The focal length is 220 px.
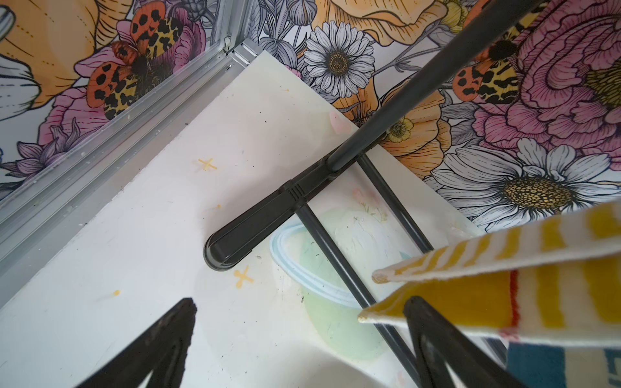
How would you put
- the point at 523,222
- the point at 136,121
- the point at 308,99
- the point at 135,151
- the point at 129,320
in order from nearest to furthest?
the point at 129,320
the point at 135,151
the point at 136,121
the point at 308,99
the point at 523,222

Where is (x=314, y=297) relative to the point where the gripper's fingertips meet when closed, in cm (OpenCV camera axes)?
(1.3, 8.0, 18.1)

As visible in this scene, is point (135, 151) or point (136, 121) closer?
point (135, 151)

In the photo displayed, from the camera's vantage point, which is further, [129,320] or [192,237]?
[192,237]

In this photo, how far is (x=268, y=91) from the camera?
367 millimetres

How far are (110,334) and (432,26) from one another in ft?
1.615

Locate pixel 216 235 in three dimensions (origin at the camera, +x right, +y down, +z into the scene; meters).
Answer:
(-0.088, 0.045, 0.221)

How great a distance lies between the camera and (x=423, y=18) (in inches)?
11.90

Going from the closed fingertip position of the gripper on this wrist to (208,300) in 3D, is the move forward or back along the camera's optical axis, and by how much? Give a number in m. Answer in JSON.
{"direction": "forward", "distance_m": 0.130}

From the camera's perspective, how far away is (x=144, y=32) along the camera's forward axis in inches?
9.93

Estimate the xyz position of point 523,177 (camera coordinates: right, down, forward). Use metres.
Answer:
(0.414, -0.019, 0.409)

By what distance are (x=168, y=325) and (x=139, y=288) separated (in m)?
0.171

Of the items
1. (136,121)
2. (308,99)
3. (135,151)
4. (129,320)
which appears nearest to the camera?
(129,320)

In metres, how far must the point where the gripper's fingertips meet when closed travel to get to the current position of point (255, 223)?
0.150

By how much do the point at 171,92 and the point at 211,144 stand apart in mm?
112

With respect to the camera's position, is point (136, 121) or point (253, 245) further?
point (136, 121)

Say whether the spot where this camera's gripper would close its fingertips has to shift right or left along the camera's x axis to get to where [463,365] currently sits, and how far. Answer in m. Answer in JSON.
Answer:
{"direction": "right", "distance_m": 0.047}

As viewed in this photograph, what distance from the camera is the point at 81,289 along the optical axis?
0.616 feet

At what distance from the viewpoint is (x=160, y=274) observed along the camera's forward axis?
216 millimetres

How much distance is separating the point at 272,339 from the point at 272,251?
0.087 meters

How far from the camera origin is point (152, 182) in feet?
0.793

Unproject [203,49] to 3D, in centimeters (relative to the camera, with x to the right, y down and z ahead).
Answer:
(-17.5, -22.5, 37.9)

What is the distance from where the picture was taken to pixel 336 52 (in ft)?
1.240

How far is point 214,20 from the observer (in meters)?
0.363

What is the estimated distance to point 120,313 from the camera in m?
0.193

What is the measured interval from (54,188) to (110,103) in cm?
10.9

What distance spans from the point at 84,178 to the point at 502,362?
57.8cm
